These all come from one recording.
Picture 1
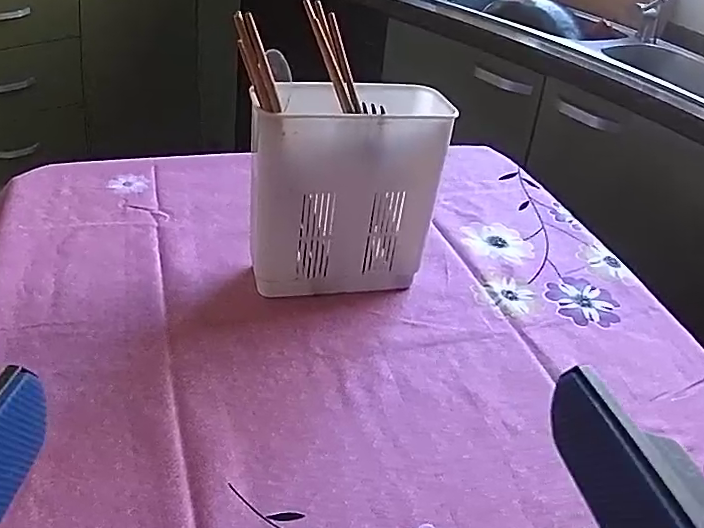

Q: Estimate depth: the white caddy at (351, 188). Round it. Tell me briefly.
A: 44 centimetres.
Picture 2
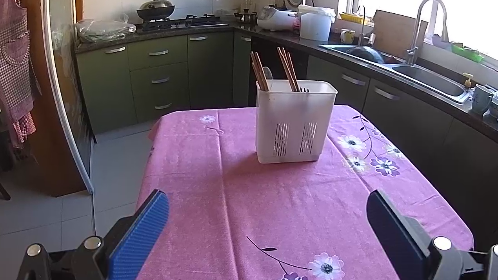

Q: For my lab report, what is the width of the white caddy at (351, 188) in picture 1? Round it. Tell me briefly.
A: roughly 14 centimetres
